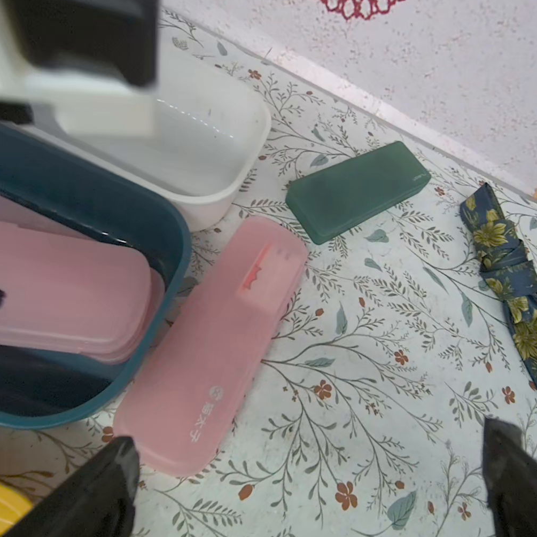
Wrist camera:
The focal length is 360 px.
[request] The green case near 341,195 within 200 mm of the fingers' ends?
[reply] No.
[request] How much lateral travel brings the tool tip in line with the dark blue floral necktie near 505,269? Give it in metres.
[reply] Probably 0.225 m to the right.
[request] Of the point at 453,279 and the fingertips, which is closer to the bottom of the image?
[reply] The fingertips are closer to the bottom edge than the point at 453,279.
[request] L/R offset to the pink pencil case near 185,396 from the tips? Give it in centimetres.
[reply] For the pink pencil case near 185,396: 9.5 cm to the left.
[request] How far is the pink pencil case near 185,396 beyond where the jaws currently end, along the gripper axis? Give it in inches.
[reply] Roughly 5.1 in.
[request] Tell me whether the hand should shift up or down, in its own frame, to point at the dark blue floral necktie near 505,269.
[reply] To aim directly at the dark blue floral necktie near 505,269, the end effector must shift, in its own frame, down.
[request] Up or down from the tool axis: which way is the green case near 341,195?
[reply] To aim directly at the green case near 341,195, the end effector must shift, in its own frame, down.
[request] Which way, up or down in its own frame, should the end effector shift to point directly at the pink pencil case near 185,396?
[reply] In the gripper frame, pointing straight at the pink pencil case near 185,396 requires the gripper to move down.
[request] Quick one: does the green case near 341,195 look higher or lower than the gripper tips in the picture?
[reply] In the picture, the green case near 341,195 appears higher than the gripper tips.
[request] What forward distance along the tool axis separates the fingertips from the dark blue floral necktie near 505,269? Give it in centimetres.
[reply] It's 30.7 cm.
